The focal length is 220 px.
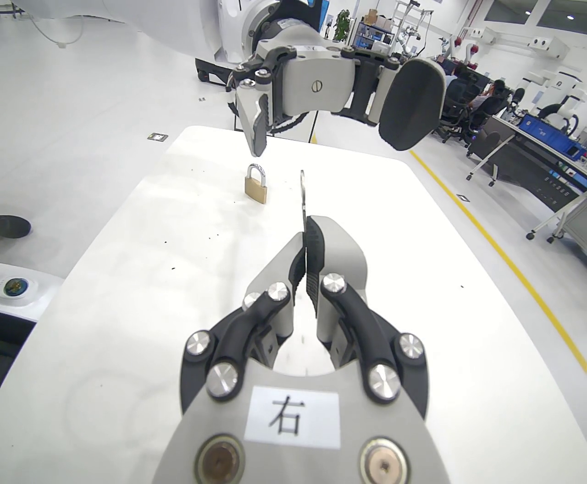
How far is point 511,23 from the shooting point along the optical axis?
4.081 metres

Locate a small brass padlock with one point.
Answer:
[256,184]

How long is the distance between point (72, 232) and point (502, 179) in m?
4.683

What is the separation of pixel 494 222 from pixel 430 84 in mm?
2724

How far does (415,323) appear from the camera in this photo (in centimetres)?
26.4

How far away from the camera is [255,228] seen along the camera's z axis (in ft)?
1.091

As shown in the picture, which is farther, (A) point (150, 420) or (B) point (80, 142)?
(B) point (80, 142)

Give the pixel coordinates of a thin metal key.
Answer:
[303,195]

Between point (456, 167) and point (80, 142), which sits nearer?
point (80, 142)

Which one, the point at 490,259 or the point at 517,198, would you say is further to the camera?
the point at 517,198

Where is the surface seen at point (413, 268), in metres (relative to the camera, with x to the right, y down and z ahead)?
(0.185, 0.060, 0.330)

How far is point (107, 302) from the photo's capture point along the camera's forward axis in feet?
0.715

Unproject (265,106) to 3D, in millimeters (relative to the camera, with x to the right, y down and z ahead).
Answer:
(-19, -83, 145)

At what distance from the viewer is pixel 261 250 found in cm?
30.5

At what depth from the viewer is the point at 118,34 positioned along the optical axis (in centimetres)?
354.6

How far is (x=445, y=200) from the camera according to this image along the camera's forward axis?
7.179 feet

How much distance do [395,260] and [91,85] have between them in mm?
3353

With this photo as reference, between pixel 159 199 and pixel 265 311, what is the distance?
13.55 inches

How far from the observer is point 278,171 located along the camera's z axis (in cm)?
46.3
